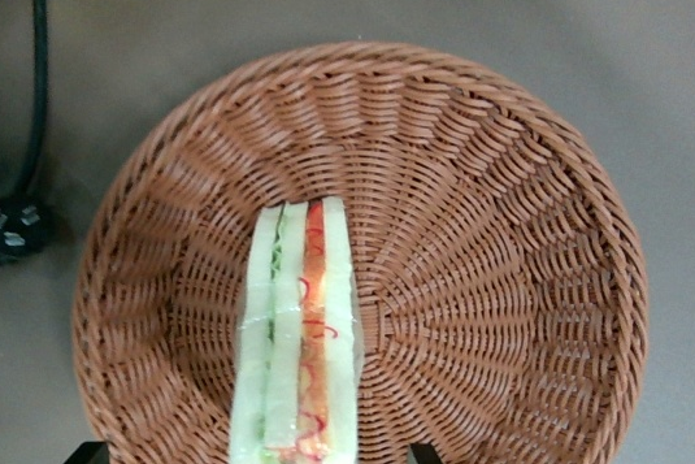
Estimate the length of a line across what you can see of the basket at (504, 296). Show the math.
Real size ~ 29.1 cm
Opposite edges: (85, 403), (630, 222)
Size in the image = sqrt((630 - 85)**2 + (403 - 222)**2) = 574 px
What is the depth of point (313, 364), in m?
0.210
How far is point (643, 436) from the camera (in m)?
0.325
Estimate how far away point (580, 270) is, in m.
0.271
